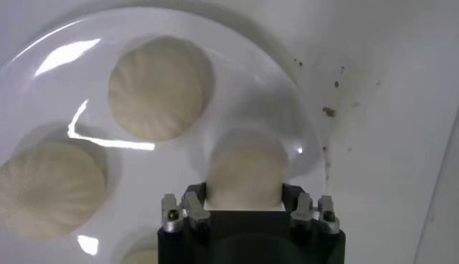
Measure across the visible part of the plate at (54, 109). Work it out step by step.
Real span ≈ 17.4 cm
Opposite edges: (100, 13), (160, 201)
Span in the image = √((160 − 100)² + (201 − 13)²) = 197 px
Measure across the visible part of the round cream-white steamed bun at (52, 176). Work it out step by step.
Real span ≈ 8.3 cm
Opposite edges: (52, 143), (52, 238)
Span in the image = 238 − 143 = 95 px
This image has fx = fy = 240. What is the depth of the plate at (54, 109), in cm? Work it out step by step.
Distance from the camera = focal length × real span / span in the image = 240 × 17.4 / 197 = 21.2 cm
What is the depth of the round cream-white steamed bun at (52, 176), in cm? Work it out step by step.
Distance from the camera = focal length × real span / span in the image = 240 × 8.3 / 95 = 21.0 cm
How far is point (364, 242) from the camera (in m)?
0.266
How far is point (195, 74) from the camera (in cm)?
20.3
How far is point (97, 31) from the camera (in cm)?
19.3
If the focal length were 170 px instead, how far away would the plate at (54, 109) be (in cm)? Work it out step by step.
Distance from the camera = focal length × real span / span in the image = 170 × 17.4 / 197 = 15.0 cm
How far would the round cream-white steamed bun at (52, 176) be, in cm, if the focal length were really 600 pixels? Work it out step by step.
Distance from the camera = focal length × real span / span in the image = 600 × 8.3 / 95 = 52.4 cm
